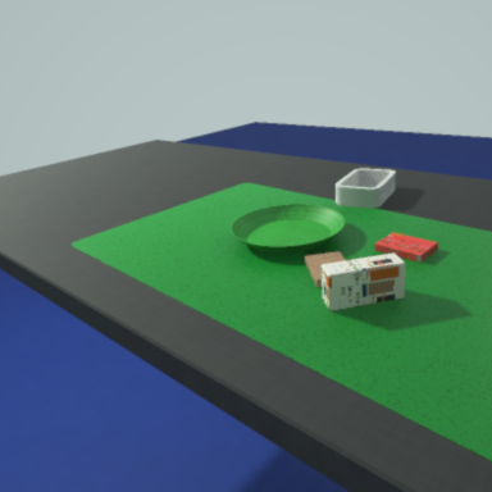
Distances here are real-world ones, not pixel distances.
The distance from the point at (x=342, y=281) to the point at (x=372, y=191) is 249 mm.
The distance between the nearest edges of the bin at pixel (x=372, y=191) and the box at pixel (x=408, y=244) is 104 mm.
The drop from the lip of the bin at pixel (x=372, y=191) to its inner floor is 20 mm.
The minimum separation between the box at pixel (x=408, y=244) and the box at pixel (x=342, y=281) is 56 mm.
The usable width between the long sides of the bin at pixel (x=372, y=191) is 50 mm.
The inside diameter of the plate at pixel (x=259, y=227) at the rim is 129 mm.
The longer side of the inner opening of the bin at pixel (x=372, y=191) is 83 mm.
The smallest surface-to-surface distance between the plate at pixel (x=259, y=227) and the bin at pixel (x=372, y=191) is 53 mm.
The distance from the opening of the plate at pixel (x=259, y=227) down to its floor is 14 mm.
